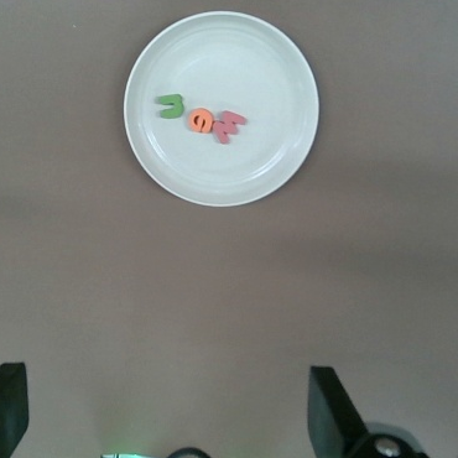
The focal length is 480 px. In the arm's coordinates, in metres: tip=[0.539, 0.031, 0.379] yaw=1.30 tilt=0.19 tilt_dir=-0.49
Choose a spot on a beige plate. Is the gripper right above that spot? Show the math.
Beige plate: pixel (227, 175)
Going straight down, the gripper lands at: (204, 153)
Error right in the picture ≈ 0.023 m
Error up in the picture ≈ -0.025 m
Picture right, in the arm's axes = (cos(yaw), sin(yaw)) = (cos(1.30), sin(1.30)) = (0.267, 0.964)
Picture up, in the arm's axes = (-sin(yaw), cos(yaw)) = (-0.964, 0.267)
Move = error right × picture right + error up × picture up = 0.023 × (0.267, 0.964) + (-0.025) × (-0.964, 0.267) = (0.030, 0.015) m
New position = tip + move = (0.539, 0.031) + (0.030, 0.015) = (0.569, 0.046) m
Distance to move = √(0.030² + 0.015²) = 0.034 m
Lined up (within 0.02 m)? 0.034 ≥ 0.02, so no
